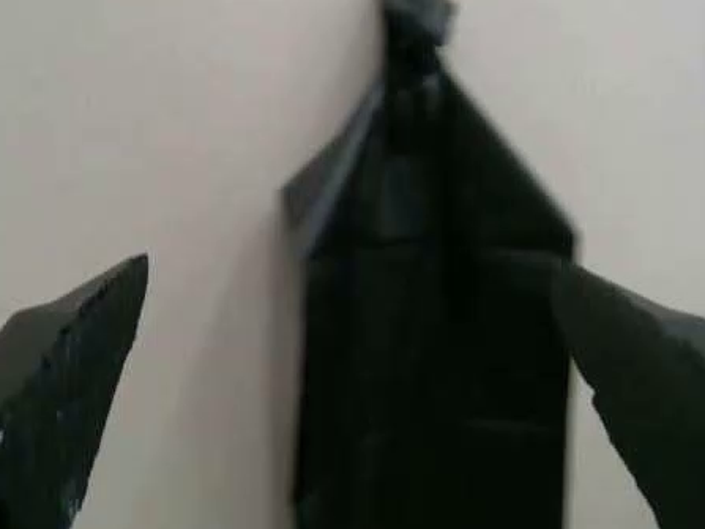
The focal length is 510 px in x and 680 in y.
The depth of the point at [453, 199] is 446 mm.
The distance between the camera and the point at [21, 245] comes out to 307 mm.
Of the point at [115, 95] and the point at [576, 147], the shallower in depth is the point at [115, 95].
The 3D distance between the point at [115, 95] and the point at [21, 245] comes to 96 mm.
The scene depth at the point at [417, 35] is 423 mm.
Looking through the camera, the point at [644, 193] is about 656 mm away.
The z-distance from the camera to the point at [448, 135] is 443 mm.
